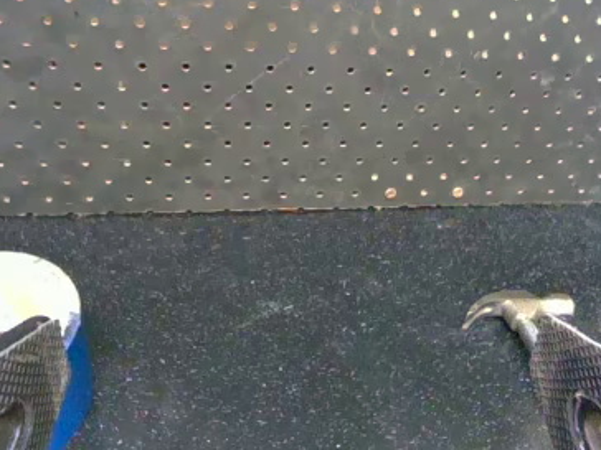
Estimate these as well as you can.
Input: left or right of the gripper, the pegboard seen at (210, 32)? Tell me briefly.
Output: The pegboard seen at (210, 32)? left.
Input: Looking at this photo, what's the depth of the pegboard seen at (210, 32)? Tell me briefly.
Output: Estimated at 319 millimetres.
